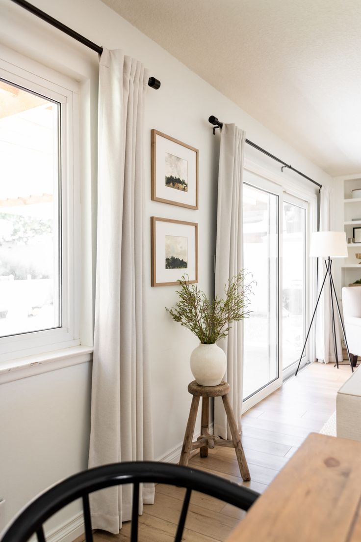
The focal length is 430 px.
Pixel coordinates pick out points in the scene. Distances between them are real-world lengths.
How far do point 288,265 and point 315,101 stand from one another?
2.09m

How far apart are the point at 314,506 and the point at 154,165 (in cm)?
216

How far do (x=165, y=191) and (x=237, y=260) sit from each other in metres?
0.92

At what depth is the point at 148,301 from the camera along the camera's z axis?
8.29ft

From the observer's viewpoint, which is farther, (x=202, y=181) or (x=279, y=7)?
(x=202, y=181)

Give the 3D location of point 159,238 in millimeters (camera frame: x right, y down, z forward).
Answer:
(-127, -197, 2607)

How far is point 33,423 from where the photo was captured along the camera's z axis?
1.83m

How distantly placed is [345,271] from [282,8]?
481cm

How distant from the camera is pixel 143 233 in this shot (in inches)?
88.7

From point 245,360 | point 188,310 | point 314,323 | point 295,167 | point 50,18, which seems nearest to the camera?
point 50,18

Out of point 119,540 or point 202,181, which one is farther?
point 202,181

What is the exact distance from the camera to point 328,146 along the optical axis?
479 cm

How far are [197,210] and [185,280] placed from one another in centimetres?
53

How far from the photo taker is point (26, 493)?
5.88 ft

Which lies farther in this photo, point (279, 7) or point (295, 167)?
point (295, 167)

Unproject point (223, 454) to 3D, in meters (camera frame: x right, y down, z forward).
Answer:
(0.30, 1.27, 2.97)

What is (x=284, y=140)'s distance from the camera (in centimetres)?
451

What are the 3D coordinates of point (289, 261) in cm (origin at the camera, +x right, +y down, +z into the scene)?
(130, -11, 512)

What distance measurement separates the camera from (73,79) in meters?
2.11

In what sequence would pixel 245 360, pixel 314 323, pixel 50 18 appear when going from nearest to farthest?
pixel 50 18 → pixel 245 360 → pixel 314 323

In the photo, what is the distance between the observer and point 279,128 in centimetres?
412

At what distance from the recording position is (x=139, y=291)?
2.21 m

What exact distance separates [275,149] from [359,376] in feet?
9.43
